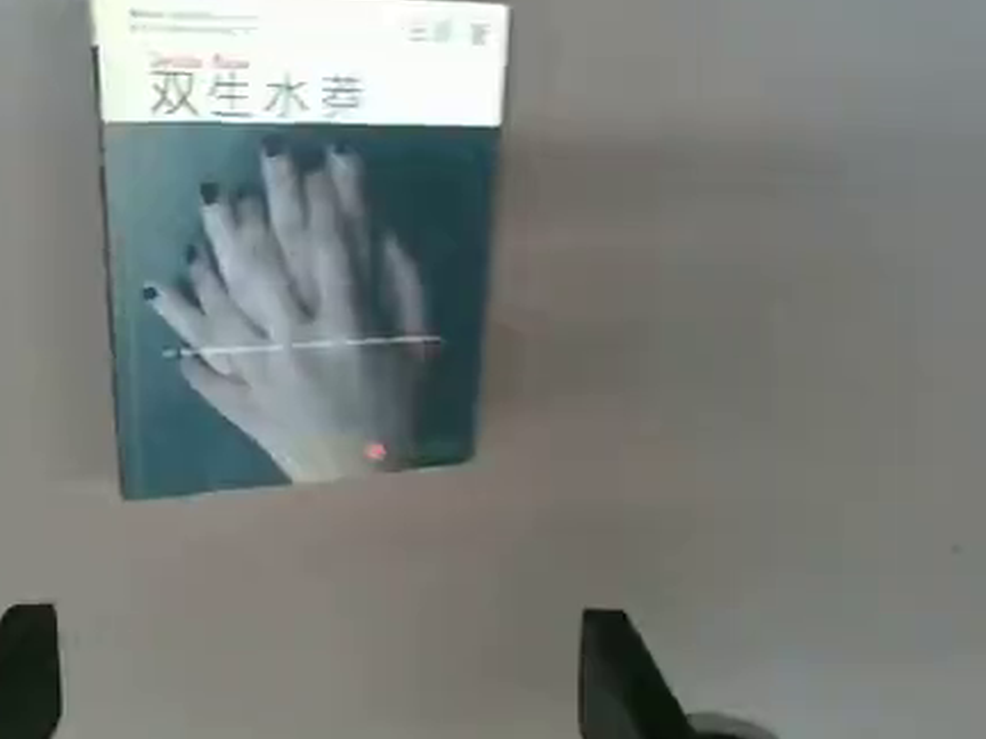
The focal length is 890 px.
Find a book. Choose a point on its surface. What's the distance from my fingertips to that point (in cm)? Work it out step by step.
Where the fingertips would meet: pixel (324, 621), depth ~ 15.6 cm
Book: pixel (300, 140), depth ~ 36.3 cm
Forward = object depth - fingertip depth = 36.3 - 15.6 = 20.7 cm
Right of the fingertips ~ -2.1 cm
Down from the fingertips ~ -13.0 cm
Distance = sqrt(forward**2 + right**2 + down**2) = sqrt(20.7**2 + (-2.1)**2 + (-13.0)**2) = 24.5 cm
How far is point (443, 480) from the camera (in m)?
0.441
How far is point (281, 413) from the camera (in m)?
0.394
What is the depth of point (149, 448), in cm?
37.8
